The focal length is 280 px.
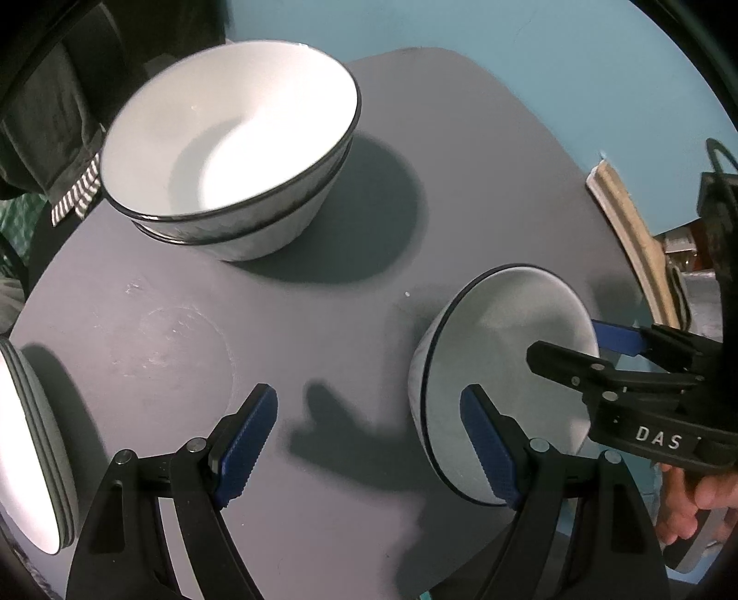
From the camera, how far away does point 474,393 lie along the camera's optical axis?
9.5 cm

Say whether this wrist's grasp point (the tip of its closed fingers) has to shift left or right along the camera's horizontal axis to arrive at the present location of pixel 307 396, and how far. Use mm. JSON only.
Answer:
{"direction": "left", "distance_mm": 30}

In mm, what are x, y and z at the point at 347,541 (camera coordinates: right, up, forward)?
(-12, -131, 123)

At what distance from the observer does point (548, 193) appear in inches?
7.67

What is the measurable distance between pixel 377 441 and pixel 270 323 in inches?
3.20

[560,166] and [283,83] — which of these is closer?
[283,83]

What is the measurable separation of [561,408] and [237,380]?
0.170 metres

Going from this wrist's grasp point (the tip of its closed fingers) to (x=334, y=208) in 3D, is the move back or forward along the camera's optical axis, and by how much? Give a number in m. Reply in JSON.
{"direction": "forward", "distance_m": 0.023}

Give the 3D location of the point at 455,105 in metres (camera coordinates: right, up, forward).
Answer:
(0.075, 0.178, 0.191)

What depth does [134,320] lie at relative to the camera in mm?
121

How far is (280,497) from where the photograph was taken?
122mm

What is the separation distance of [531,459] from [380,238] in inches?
5.12

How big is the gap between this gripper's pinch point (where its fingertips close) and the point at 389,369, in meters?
0.018

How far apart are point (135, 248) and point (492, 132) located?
28.3 centimetres

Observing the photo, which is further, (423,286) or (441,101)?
(441,101)

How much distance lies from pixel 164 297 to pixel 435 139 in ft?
0.677

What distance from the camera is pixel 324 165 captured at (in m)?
0.080

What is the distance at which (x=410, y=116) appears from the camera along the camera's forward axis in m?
0.177

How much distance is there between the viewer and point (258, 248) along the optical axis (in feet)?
0.381

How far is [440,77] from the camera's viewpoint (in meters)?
0.196

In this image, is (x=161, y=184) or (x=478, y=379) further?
(x=478, y=379)

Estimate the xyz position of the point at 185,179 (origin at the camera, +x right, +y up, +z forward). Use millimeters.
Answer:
(-89, 64, 106)

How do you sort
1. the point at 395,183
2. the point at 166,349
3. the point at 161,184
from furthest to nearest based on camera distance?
the point at 395,183 > the point at 166,349 > the point at 161,184

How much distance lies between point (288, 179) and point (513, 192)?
18.1cm

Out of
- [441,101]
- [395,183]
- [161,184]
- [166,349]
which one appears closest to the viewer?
[161,184]

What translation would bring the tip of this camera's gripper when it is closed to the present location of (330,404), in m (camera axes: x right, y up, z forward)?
(-0.019, -0.011, 0.005)

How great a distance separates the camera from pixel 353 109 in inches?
3.41
